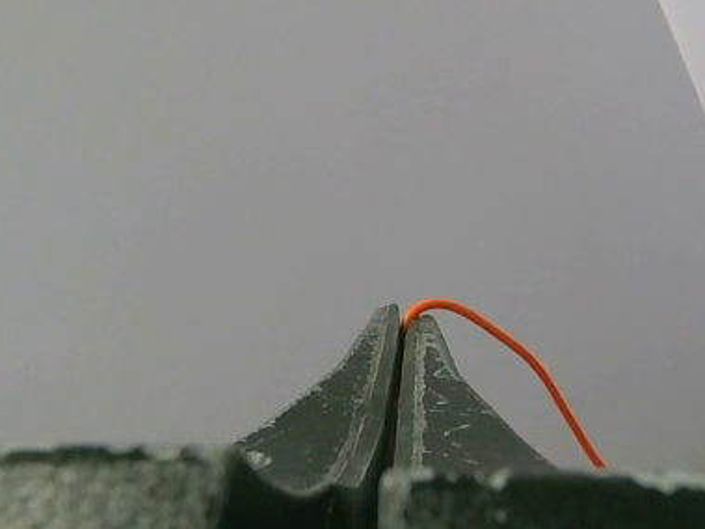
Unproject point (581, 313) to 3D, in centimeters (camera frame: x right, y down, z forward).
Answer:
(29.4, 6.4, 91.4)

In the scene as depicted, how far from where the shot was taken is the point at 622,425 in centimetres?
94.5

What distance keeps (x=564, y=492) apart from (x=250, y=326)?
0.734 m

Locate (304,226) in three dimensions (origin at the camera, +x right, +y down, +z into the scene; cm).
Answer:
(-4.9, -4.0, 77.1)

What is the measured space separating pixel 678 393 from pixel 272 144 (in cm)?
65.8

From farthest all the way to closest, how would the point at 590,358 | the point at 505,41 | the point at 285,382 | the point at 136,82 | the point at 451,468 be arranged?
1. the point at 590,358
2. the point at 505,41
3. the point at 285,382
4. the point at 136,82
5. the point at 451,468

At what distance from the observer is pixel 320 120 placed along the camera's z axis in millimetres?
772

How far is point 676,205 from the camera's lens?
3.180 ft

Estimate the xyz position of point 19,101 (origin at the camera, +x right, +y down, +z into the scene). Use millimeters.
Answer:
(-289, -143, 665)

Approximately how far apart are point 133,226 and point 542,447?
550 millimetres

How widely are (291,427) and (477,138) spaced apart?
0.789 metres

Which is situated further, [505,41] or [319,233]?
[505,41]

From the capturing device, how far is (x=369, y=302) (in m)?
0.804

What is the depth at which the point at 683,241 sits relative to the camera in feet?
3.202

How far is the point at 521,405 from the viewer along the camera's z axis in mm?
887

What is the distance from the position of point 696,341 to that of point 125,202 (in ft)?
2.540

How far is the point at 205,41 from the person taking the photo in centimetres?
72.2

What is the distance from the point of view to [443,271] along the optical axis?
0.836 meters

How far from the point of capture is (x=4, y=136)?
2.180ft

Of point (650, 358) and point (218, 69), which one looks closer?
point (218, 69)

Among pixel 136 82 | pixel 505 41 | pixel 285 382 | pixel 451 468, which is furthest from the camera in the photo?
pixel 505 41

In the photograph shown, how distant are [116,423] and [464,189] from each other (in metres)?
0.441

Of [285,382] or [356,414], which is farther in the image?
[285,382]
